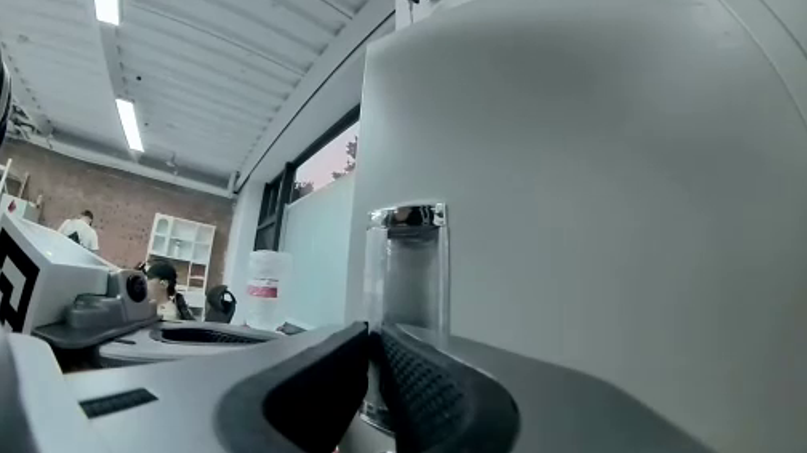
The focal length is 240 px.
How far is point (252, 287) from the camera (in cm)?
119.6
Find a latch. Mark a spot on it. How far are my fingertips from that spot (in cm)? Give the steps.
Where the fingertips would meet: pixel (365, 319), depth ≈ 10.7 cm
Latch: pixel (410, 256), depth ≈ 11.5 cm
Forward = object depth - fingertip depth = 11.5 - 10.7 = 0.8 cm
Right of the fingertips ≈ 2.2 cm
Down from the fingertips ≈ -2.8 cm
Distance = √(forward² + right² + down²) = √(0.8² + 2.2² + (-2.8)²) = 3.6 cm
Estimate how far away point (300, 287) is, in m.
2.031
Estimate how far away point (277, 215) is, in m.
2.721
